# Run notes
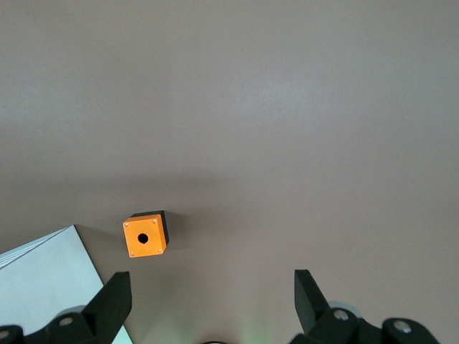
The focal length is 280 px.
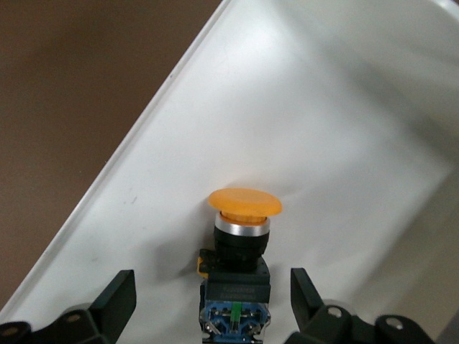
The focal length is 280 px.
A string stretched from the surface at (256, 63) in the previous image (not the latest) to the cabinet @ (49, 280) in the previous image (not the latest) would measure 0.57 m.
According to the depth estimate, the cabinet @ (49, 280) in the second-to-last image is 0.50 m from the camera.
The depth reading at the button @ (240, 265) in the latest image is 0.14 m.
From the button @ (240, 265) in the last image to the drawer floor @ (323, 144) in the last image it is 0.09 m.
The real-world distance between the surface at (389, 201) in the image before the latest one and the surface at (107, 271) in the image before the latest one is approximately 0.67 m.
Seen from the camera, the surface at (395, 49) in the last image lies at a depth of 0.14 m.
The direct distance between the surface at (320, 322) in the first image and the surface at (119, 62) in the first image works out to 0.62 m.
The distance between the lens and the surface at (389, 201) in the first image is 0.62 m.
